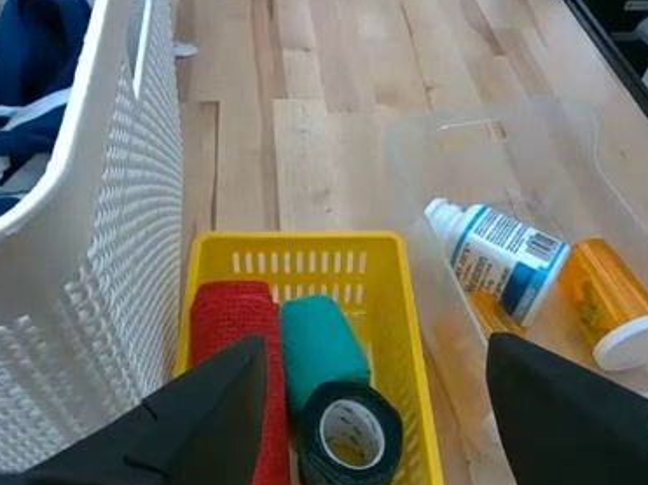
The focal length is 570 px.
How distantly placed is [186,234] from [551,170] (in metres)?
0.289

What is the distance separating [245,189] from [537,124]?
0.258 meters

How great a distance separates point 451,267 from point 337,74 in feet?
0.929

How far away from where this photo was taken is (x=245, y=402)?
85 mm

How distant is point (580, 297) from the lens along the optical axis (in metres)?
0.343

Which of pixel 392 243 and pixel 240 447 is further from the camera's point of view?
pixel 392 243

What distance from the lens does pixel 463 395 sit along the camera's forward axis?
1.023ft

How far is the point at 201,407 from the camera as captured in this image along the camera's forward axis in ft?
0.237

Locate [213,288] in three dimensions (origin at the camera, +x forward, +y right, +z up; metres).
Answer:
(0.275, -0.053, -0.023)

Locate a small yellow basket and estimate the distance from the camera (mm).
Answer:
(292, 250), 323 mm

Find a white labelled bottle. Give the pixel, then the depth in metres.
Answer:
(500,259), 0.319 metres

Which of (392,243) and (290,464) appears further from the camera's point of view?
(392,243)

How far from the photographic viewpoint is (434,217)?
0.345 metres

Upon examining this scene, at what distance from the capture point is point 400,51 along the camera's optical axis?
0.554 m

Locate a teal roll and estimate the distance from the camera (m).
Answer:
(325, 346), 0.283 m

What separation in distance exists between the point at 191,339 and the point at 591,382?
8.16 inches

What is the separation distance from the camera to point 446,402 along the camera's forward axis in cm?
31.9

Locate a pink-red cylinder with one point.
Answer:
(271,440)

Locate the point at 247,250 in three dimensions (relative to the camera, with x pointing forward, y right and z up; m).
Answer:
(0.319, -0.043, -0.005)

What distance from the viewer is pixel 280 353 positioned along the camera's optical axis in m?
0.271

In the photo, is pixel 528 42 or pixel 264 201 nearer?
pixel 264 201

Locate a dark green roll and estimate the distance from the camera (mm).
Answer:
[346, 444], 255 mm
